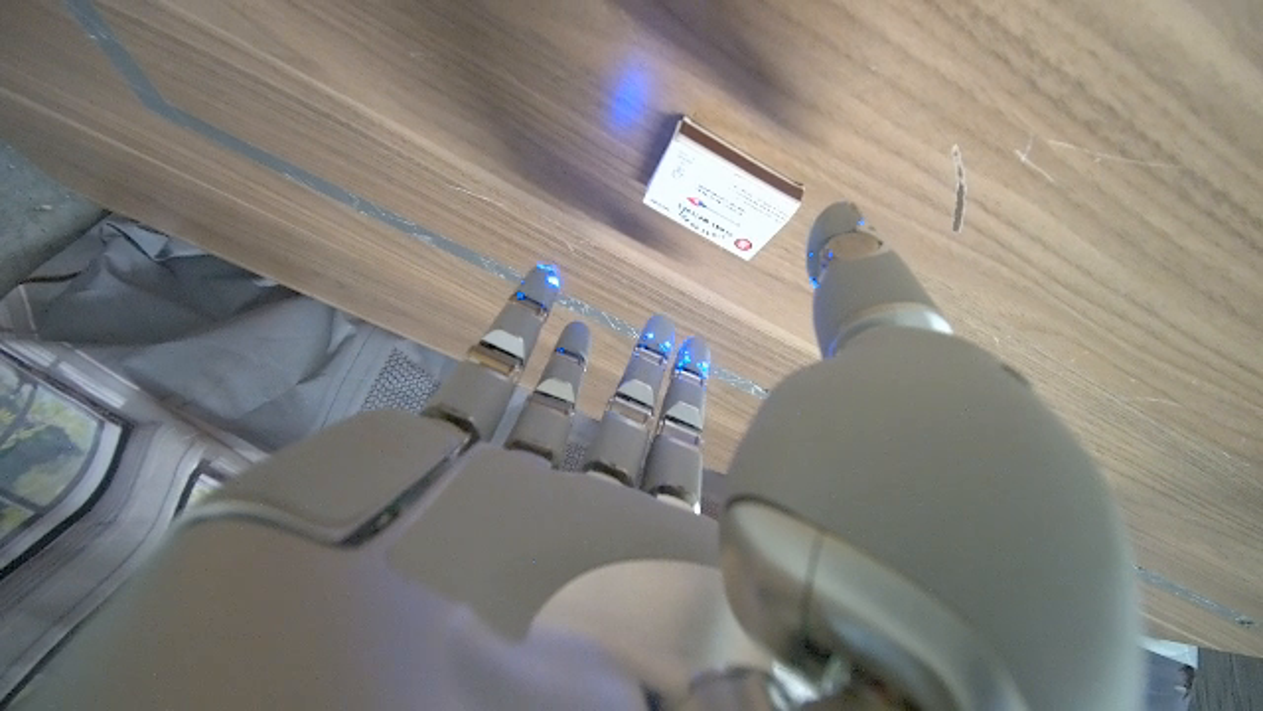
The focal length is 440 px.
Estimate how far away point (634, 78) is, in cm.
15.4
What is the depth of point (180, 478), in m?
0.38
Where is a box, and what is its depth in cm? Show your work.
Location: (717, 190)
Edges: (662, 158), (779, 228)
Apparent size = sqrt((779 - 662)^2 + (228 - 158)^2) = 136 px
Real size: about 5.3 cm
Depth = focal length * real size / apparent size = 440 * 5.3 / 136 = 17.1 cm
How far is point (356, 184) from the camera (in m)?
0.26
